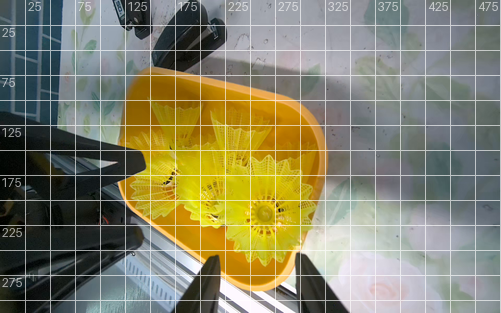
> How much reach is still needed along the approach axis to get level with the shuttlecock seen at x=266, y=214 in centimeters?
Around 4.2 cm.
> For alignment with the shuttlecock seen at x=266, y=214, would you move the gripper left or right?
Right.
